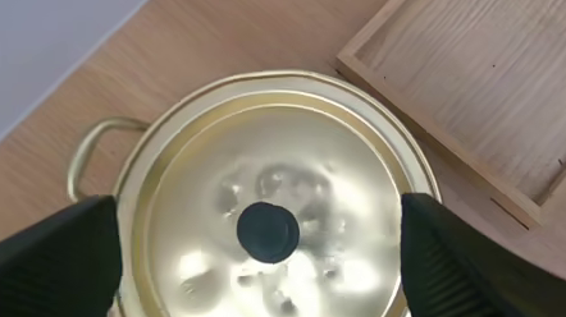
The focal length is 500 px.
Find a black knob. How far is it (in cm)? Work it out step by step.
Pixel: (268, 230)
Endpoints: (237, 225), (298, 241)
Apparent span = √((298 − 237)² + (241 − 225)²) = 63 px
Actual span ≈ 3.0 cm
Distance from the camera = focal length × actual span ÷ apparent span = 500 × 3.0 ÷ 63 = 23.8 cm
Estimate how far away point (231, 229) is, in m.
0.244
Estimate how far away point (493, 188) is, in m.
0.293
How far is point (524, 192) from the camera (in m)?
0.301
